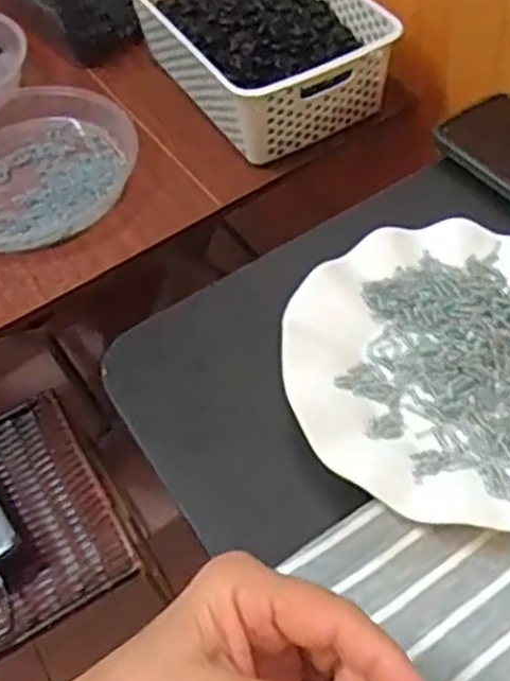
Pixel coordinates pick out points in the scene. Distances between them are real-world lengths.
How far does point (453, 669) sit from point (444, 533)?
5.7 centimetres

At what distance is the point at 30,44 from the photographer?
3.160 feet

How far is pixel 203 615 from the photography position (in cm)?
28.6

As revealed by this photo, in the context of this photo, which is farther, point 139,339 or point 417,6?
point 417,6

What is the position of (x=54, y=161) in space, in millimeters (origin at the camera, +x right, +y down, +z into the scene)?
(-224, -201, 868)

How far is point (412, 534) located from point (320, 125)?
0.56m

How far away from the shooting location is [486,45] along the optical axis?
0.77 metres

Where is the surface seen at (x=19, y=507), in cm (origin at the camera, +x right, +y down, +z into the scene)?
(-25.2, 17.6, 88.1)

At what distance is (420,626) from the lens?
1.175 ft

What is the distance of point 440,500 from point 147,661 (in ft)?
0.52

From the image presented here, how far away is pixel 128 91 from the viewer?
3.104 feet

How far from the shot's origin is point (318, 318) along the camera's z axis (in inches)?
17.17

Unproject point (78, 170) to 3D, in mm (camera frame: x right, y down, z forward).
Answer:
(-195, -189, 857)

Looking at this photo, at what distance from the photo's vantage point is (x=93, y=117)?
90.2cm

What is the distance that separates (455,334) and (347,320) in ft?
0.20

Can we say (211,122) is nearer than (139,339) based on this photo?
No

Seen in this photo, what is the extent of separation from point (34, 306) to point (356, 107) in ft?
1.32

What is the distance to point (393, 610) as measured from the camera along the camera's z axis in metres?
0.36

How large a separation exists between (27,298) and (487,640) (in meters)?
0.53

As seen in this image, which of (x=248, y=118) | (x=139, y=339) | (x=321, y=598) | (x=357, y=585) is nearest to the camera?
(x=321, y=598)

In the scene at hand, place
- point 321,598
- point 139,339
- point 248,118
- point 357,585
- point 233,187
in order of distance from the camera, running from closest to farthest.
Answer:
1. point 321,598
2. point 357,585
3. point 139,339
4. point 248,118
5. point 233,187

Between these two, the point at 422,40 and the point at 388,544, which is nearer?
the point at 388,544

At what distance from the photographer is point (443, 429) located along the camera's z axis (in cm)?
40.2
